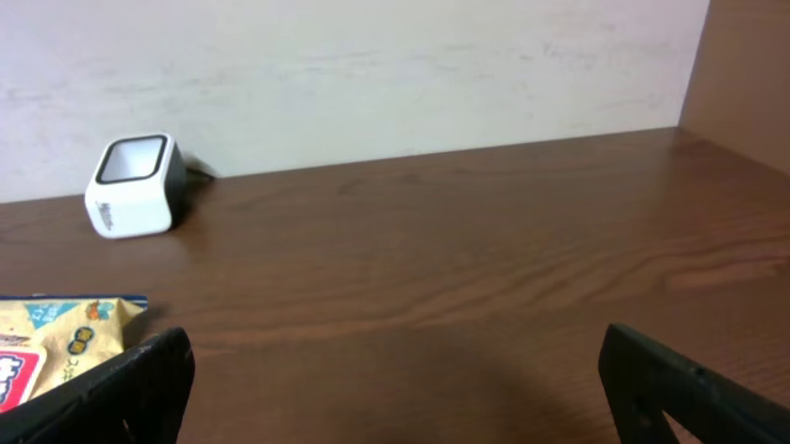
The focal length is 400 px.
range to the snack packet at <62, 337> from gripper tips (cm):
30.1
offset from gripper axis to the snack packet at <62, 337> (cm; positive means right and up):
-23.3, -12.0
